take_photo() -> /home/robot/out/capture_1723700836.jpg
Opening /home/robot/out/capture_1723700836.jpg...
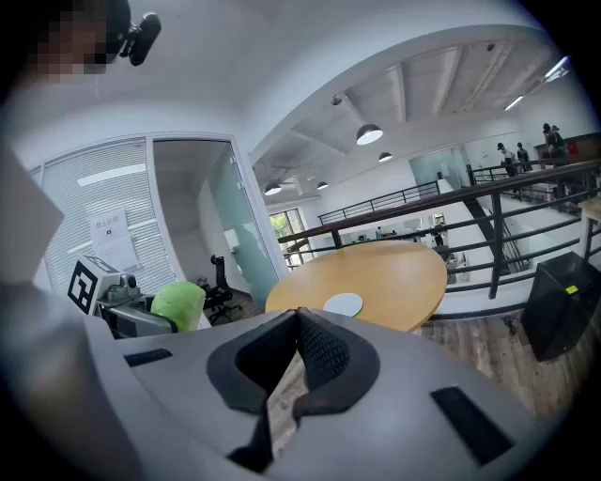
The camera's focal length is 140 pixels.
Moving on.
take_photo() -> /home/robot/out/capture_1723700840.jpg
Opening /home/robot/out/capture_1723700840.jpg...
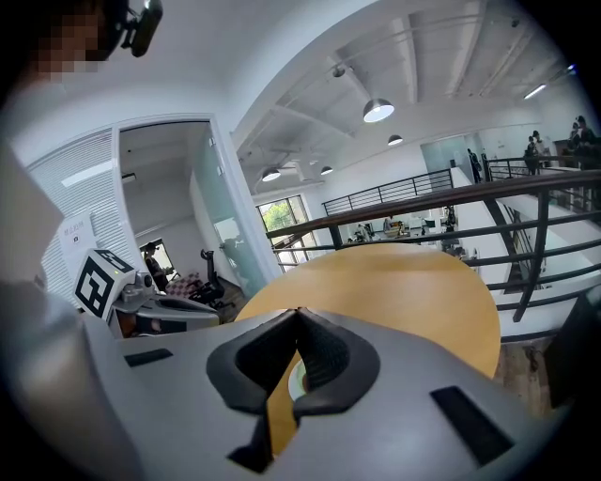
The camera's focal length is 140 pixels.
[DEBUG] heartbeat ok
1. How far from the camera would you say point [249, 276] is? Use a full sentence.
Looking through the camera, point [249, 276] is about 1.68 m away.
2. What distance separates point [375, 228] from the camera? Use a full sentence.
The distance between the camera and point [375, 228] comes out to 6.57 m.
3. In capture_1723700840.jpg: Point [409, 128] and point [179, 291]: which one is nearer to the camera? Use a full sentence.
From the camera's viewpoint, the closer of point [409, 128] and point [179, 291] is point [179, 291].
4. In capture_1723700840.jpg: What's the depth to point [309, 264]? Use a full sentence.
The picture puts point [309, 264] at a depth of 0.91 m.
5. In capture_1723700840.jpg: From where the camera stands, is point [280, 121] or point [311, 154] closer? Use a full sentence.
Of point [311, 154] and point [280, 121], the one nearer the lens is point [280, 121].
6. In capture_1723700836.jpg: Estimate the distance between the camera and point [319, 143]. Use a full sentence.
Along the camera's viewing axis, point [319, 143] is 4.36 m out.
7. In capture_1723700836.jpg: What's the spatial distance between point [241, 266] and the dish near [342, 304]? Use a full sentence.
A string stretched from point [241, 266] to the dish near [342, 304] would measure 2.01 m.
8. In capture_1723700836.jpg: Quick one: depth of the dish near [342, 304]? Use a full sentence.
The dish near [342, 304] has a depth from the camera of 0.51 m.
